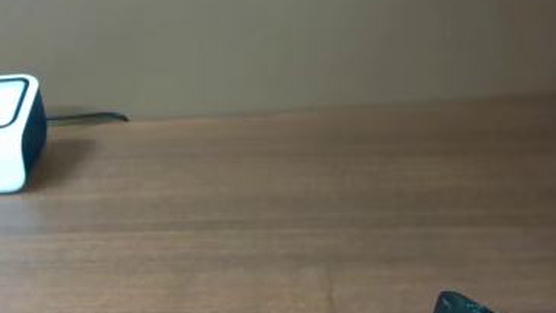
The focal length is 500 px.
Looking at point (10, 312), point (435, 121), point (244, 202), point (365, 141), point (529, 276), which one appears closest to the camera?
point (10, 312)

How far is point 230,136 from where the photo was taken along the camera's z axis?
0.577 meters

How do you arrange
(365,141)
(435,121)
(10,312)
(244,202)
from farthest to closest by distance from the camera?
(435,121) > (365,141) > (244,202) > (10,312)

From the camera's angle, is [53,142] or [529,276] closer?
[529,276]

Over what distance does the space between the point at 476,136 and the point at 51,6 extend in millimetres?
492

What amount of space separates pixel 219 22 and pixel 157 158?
173mm

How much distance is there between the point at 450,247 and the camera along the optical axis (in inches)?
16.13

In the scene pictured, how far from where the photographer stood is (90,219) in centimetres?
43.5

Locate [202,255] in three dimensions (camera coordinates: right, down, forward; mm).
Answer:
(-60, 78, 395)

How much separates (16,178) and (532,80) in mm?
597

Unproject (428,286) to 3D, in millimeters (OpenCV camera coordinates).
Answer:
(101, 89, 372)

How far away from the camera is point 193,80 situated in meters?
0.604

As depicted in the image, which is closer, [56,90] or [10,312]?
[10,312]

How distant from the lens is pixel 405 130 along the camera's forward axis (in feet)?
1.923

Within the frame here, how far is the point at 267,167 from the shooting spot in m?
0.515

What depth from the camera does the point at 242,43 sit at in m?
0.586

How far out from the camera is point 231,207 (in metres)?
0.454

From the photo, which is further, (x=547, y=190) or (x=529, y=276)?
(x=547, y=190)

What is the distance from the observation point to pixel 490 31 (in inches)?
24.05

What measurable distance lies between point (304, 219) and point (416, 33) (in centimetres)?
28.9

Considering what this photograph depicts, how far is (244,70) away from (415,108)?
0.211 m

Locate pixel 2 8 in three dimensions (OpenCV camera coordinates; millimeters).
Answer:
(-322, -173, 532)

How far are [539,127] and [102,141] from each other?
0.484m
